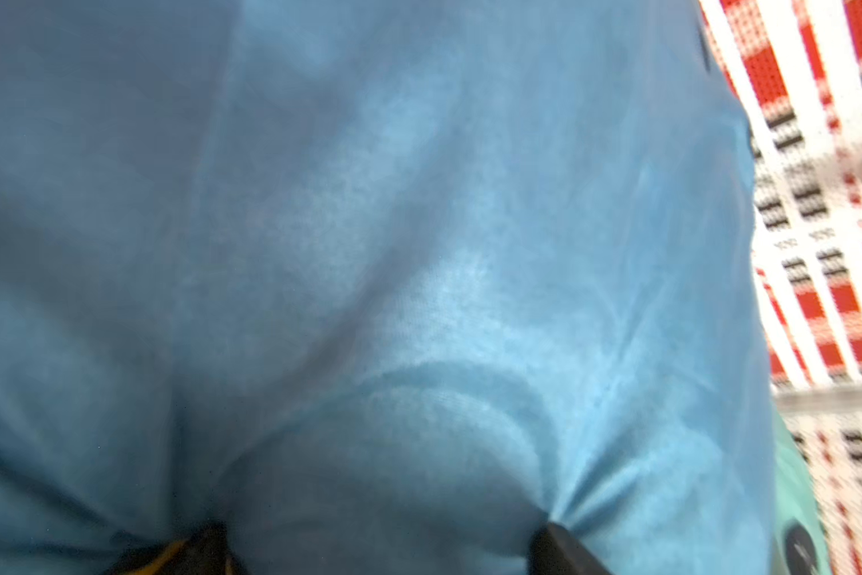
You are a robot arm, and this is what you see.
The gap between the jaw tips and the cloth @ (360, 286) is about 6 cm.
